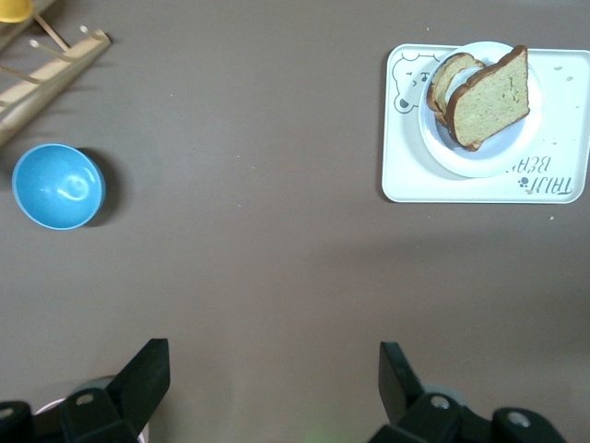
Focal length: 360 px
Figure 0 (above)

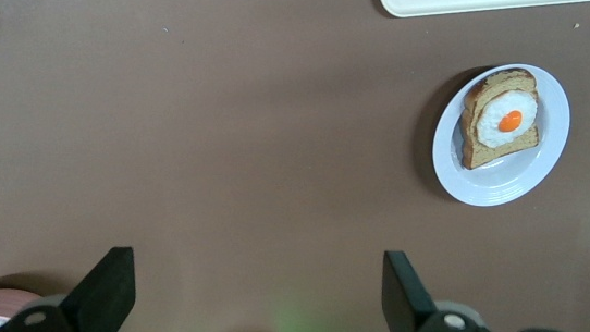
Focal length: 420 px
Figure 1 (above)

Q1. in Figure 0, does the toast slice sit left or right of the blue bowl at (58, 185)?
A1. right

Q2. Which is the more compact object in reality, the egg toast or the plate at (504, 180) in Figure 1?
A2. the egg toast

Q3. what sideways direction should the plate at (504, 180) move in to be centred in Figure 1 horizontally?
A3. left

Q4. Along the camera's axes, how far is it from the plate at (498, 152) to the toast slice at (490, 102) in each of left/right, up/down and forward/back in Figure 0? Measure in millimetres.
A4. left by 64 millimetres; up by 60 millimetres; back by 90 millimetres

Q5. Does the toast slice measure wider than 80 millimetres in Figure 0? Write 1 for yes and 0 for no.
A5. 1

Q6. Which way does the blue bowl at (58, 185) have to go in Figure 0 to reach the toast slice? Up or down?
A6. up

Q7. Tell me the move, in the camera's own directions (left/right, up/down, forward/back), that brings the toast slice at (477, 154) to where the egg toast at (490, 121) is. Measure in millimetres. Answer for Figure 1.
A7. right by 3 millimetres; up by 48 millimetres; back by 34 millimetres

